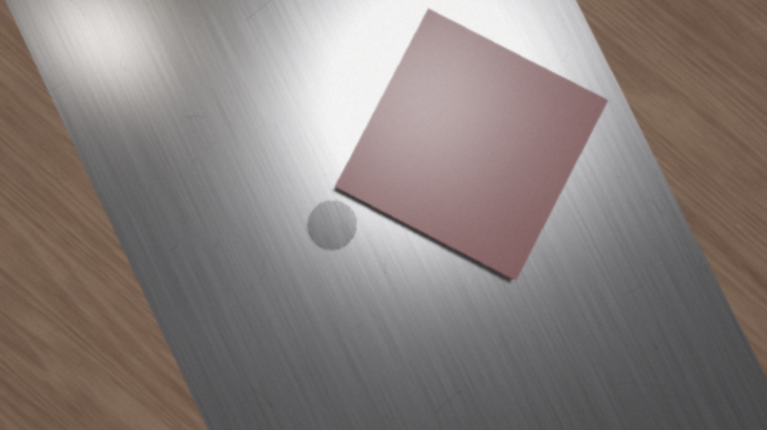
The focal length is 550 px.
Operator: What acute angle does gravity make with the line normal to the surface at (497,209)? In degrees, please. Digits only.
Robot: 0
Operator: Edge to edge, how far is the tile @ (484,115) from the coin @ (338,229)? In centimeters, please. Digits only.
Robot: 0.5
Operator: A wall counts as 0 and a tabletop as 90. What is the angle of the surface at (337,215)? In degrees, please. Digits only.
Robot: 90
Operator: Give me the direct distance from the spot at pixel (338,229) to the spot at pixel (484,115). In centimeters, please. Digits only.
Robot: 9.5
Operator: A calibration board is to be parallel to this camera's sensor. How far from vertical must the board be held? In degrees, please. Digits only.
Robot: 86
